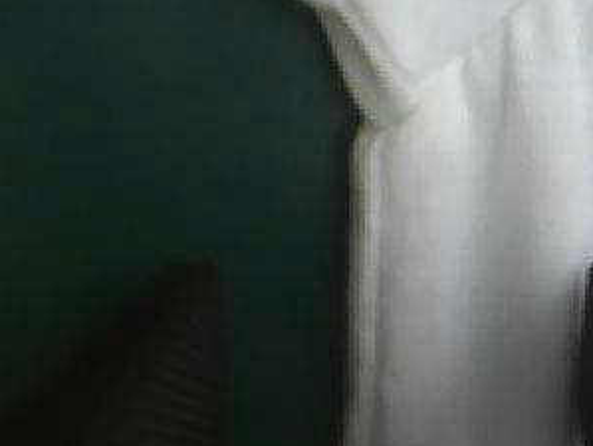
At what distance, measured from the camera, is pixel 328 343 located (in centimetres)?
12.7

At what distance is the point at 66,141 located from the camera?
120 mm

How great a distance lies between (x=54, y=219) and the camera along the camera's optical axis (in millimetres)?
122

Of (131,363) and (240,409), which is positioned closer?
(131,363)

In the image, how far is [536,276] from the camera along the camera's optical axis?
0.124 metres

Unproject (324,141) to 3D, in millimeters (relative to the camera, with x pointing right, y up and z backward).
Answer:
(3, 10, -123)

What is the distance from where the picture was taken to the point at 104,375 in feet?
0.308

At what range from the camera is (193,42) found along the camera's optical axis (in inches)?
4.68

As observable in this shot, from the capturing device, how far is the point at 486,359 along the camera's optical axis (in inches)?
4.95

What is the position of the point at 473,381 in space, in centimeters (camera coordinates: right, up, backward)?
(2.2, -2.0, -12.6)

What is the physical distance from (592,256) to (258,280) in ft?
0.140

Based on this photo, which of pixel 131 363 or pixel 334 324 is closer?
pixel 131 363

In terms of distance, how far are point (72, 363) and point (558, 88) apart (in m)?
0.067

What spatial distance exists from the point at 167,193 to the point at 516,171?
0.043 meters

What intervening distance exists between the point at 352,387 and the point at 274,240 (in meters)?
0.021

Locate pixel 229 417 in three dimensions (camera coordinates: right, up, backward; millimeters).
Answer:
(-8, -23, -127)

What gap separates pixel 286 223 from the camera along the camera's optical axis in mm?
124

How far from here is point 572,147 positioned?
0.405 feet

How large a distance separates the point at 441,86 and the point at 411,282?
0.98 inches
